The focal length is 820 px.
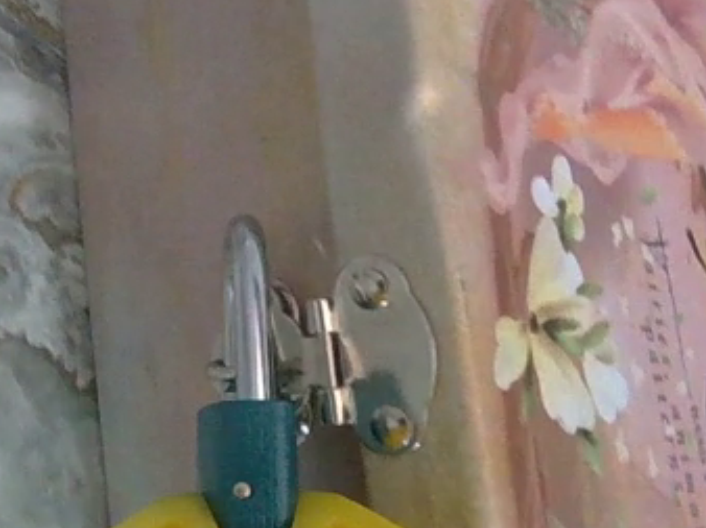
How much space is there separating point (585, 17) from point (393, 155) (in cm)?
4.8

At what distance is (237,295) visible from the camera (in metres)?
0.093

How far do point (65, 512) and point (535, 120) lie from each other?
103 mm

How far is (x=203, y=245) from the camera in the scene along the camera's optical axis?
0.126 meters

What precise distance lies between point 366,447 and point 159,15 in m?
0.080

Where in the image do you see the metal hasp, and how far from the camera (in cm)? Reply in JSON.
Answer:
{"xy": [383, 351], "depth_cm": 9.9}

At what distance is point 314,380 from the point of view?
100 millimetres

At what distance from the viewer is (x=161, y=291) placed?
135mm

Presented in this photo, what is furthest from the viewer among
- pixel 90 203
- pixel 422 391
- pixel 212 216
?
pixel 90 203

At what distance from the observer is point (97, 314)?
15.0 centimetres

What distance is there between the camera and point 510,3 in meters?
0.114

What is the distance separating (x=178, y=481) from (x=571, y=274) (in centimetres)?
6.9

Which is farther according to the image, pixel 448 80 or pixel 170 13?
pixel 170 13

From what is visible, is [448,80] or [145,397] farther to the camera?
[145,397]

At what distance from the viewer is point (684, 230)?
0.460ft

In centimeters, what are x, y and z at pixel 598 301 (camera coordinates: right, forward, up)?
(3.3, 11.7, -0.5)

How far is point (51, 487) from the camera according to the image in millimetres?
141

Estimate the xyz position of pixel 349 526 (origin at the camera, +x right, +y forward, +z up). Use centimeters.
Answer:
(-0.1, 8.3, -2.6)
